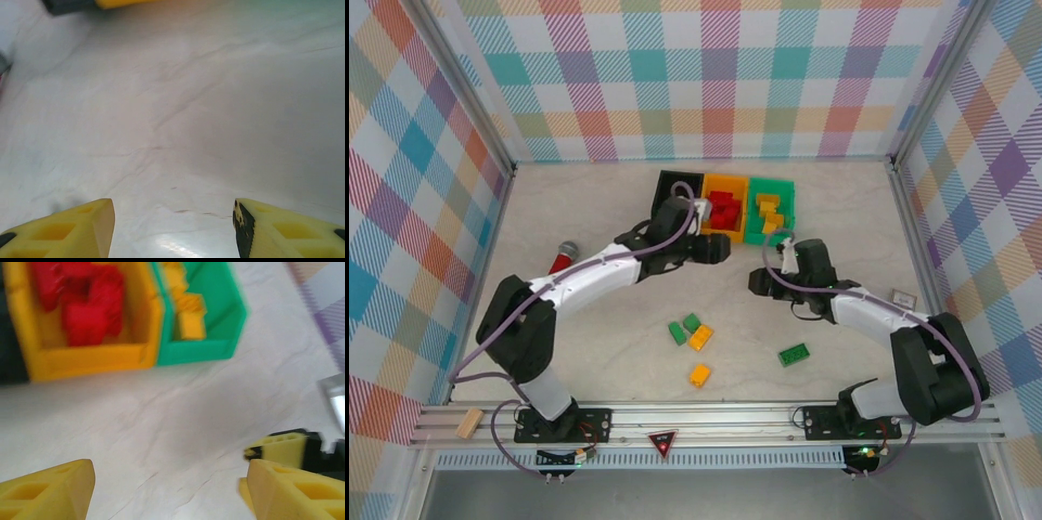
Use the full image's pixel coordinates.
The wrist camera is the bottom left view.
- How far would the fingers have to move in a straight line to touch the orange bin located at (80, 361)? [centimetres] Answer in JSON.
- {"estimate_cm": 15.0}
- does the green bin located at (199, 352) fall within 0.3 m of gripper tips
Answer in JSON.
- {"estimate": true}
